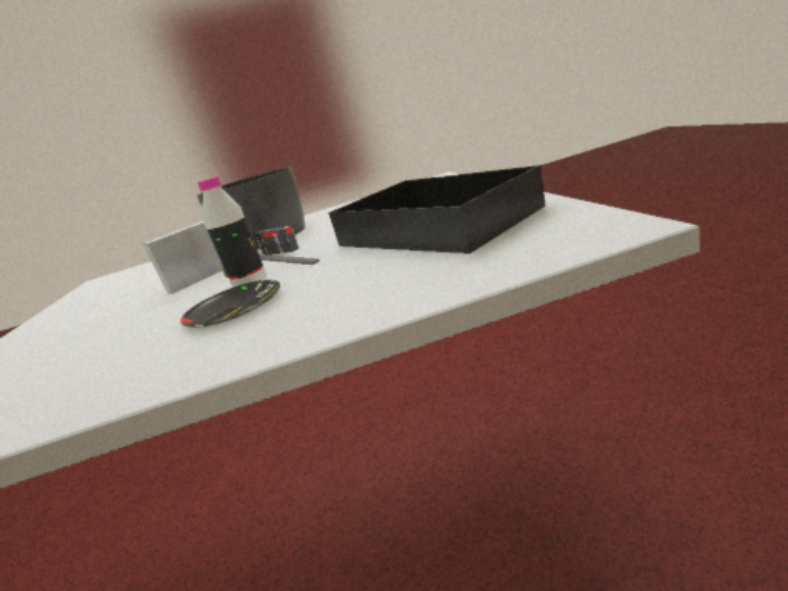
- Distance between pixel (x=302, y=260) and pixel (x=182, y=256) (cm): 21.8
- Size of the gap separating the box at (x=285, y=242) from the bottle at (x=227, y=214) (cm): 9.5
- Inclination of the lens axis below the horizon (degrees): 22
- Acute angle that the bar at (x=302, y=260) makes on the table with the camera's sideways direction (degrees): 45
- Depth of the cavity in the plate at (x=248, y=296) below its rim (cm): 0.7
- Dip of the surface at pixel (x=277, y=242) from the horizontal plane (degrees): 90
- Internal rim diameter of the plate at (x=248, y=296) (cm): 12.3
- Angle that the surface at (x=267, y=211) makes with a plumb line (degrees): 5
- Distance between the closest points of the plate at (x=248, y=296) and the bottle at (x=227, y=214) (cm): 1.3
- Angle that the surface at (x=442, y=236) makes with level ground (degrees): 90
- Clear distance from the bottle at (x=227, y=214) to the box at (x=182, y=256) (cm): 11.3
